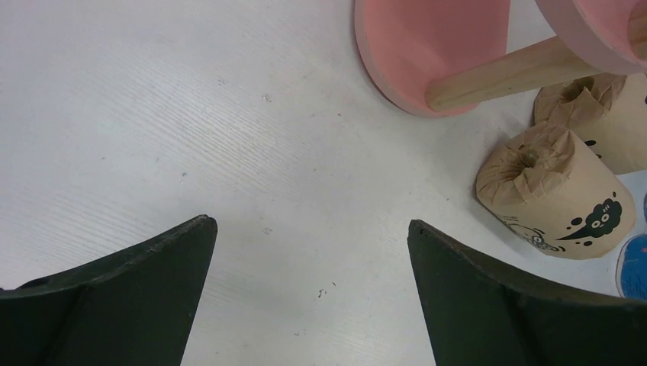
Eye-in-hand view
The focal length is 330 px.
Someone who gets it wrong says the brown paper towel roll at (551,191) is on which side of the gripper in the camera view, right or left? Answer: Left.
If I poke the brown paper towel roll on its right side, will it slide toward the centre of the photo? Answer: Yes.
